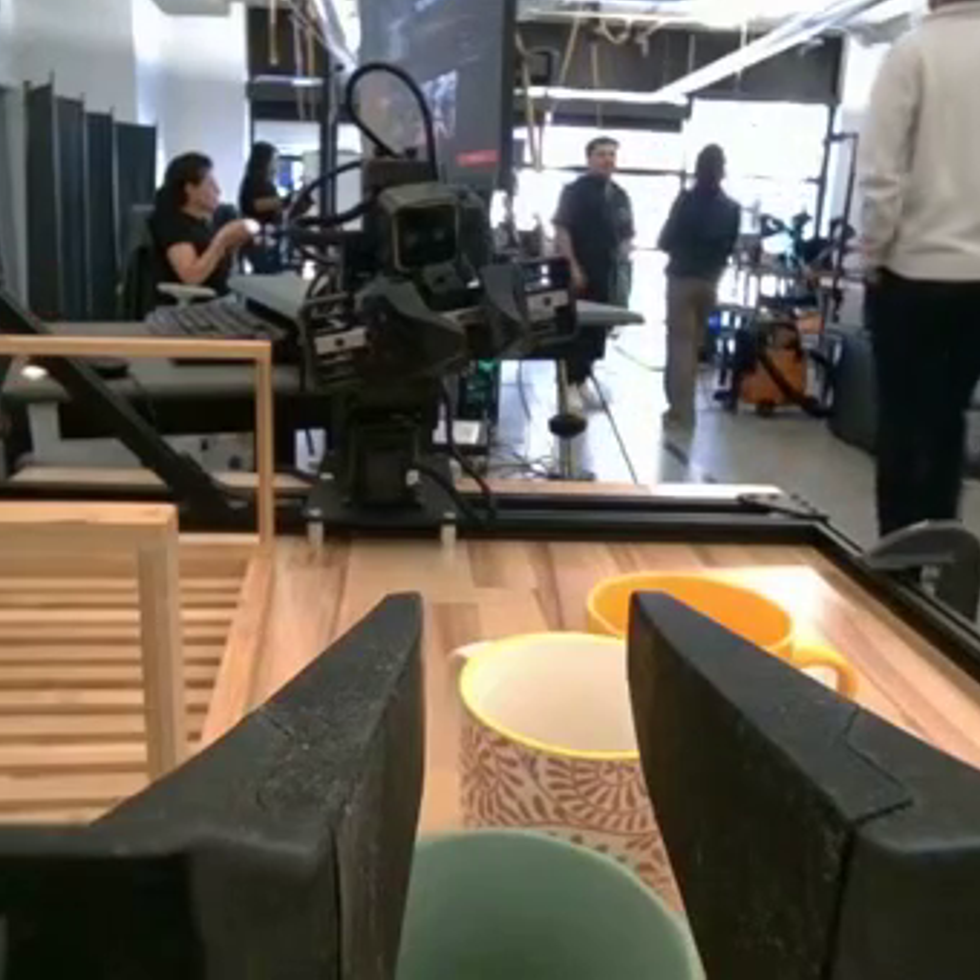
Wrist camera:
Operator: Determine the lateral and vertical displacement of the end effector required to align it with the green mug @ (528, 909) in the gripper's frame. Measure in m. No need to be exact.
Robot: Right by 0.01 m, down by 0.15 m
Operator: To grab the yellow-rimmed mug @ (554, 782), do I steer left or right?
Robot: Right
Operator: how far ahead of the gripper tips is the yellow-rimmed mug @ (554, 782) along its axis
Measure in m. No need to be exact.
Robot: 0.12 m
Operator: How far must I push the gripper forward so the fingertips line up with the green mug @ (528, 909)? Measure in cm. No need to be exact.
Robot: 10 cm
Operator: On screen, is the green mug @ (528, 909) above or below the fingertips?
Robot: Below
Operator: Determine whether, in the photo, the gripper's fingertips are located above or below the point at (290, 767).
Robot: Above
